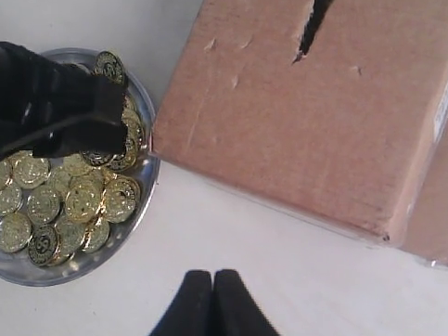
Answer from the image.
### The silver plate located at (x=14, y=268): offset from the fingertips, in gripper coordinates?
0.165 m left, then 0.136 m down, then 0.240 m forward

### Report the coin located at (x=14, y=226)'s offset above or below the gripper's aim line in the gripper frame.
0.107 m down

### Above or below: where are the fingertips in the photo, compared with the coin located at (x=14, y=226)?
below

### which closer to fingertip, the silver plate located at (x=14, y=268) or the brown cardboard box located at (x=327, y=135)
the brown cardboard box

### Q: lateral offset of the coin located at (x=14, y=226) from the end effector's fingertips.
0.168 m left

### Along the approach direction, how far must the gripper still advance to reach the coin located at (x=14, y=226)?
0.260 m

